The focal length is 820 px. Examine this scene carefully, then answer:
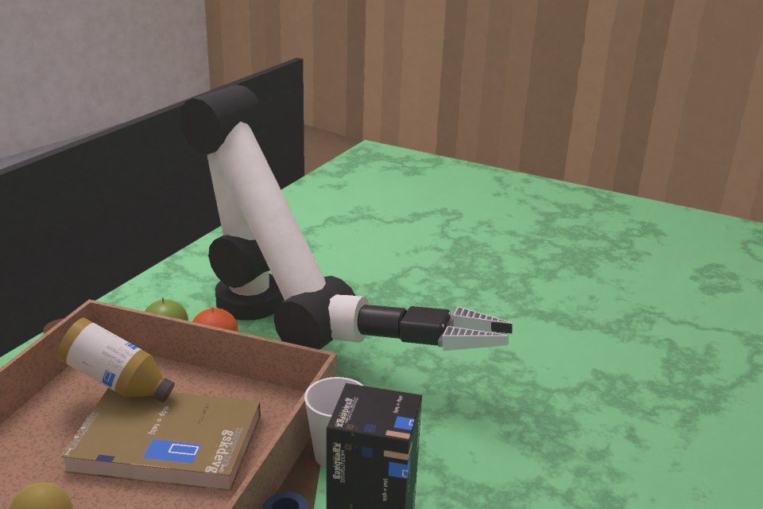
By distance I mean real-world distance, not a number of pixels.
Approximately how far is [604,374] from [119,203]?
100.2cm

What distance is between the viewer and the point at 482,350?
50.84 inches

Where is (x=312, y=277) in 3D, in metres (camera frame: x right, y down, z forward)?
(-0.099, 0.033, 1.187)

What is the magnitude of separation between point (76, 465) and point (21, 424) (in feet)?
0.452

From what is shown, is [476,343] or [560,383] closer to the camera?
[476,343]

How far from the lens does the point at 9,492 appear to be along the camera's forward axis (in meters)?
0.983

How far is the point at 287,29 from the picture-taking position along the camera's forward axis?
487.8 centimetres

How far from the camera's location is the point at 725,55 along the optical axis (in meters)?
3.475

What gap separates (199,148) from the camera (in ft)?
4.109

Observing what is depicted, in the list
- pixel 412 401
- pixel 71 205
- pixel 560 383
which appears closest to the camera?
pixel 412 401

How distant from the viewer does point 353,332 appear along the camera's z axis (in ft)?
3.783

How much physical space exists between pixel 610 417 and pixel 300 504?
0.462m

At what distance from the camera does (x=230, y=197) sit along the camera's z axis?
1280mm

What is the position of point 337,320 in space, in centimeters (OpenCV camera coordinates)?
(-6.2, 9.2, 115.7)

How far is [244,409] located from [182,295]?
0.378m

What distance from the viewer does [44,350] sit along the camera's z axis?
3.782ft

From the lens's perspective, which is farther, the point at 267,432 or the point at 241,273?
the point at 241,273
